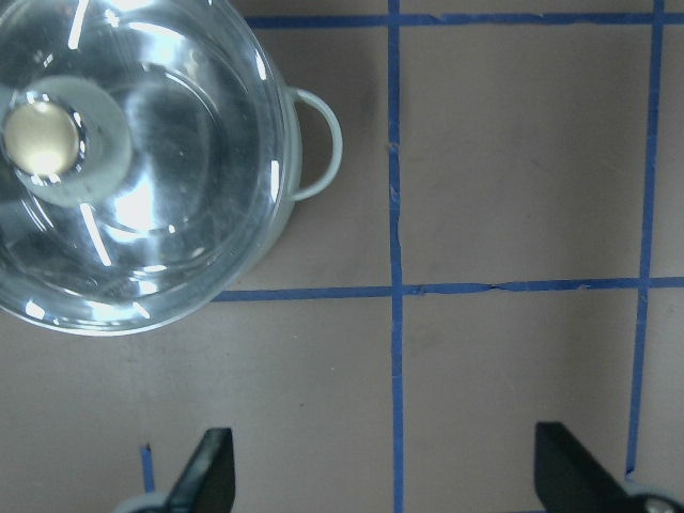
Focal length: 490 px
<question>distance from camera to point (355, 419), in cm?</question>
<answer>roughly 48.0 centimeters</answer>
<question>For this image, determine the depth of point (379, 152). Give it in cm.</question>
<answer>roughly 44.4 centimeters</answer>
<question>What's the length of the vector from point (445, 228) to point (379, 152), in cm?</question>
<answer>roughly 9.2 centimeters</answer>
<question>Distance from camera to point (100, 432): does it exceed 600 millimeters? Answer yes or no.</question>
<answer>no</answer>
